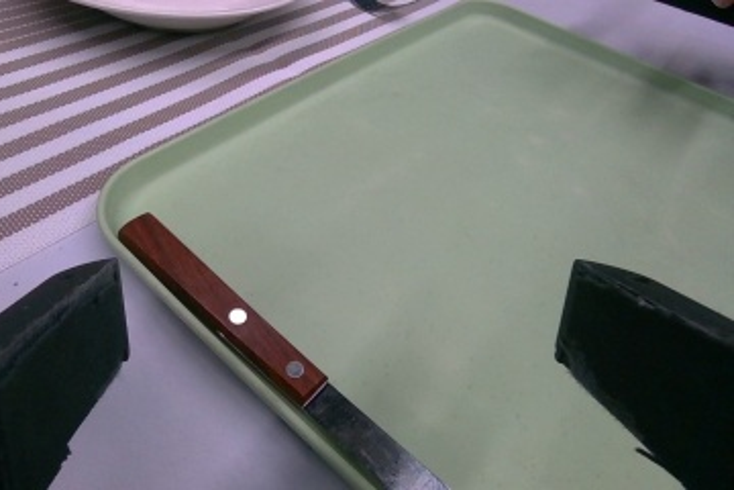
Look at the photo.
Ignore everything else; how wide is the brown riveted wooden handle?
0.6 inches
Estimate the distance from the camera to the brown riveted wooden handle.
6.4 inches
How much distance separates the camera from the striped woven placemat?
9.5 inches
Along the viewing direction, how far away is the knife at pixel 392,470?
5.3 inches
